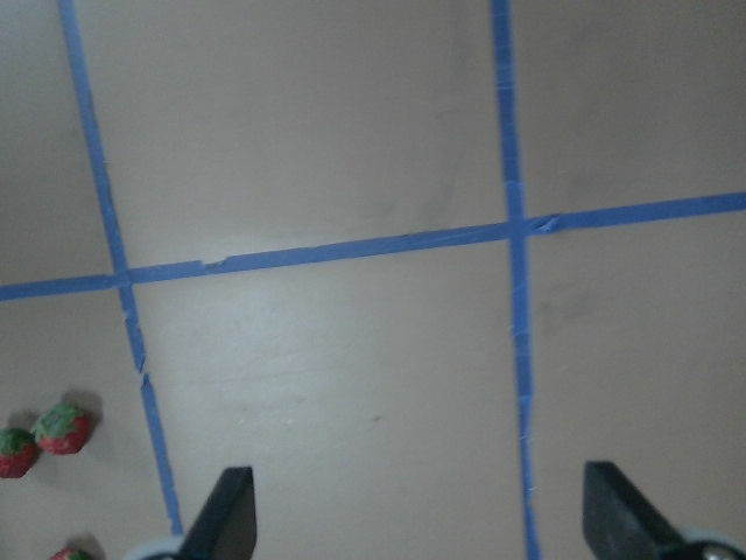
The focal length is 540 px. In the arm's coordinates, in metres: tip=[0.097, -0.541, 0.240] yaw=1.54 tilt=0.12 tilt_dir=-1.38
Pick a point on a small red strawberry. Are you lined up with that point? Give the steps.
Small red strawberry: at (61, 431)
Going straight down, the gripper lands at: (433, 318)
Error right in the picture: about -0.295 m
Error up in the picture: about -0.090 m
Picture right, in the arm's axes = (cos(yaw), sin(yaw)) = (cos(1.54), sin(1.54)) = (0.031, 1.000)
Picture up, in the arm's axes = (-sin(yaw), cos(yaw)) = (-1.000, 0.031)
Move = error right * picture right + error up * picture up = -0.295 * (0.031, 1.000) + (-0.090) * (-1.000, 0.031) = (0.081, -0.298) m
Target = tip + move = (0.097, -0.541) + (0.081, -0.298) = (0.178, -0.839) m
Distance to move = sqrt(0.081^2 + (-0.298)^2) = 0.309 m
Lined up (within 0.02 m)? 0.309 >= 0.02, so no
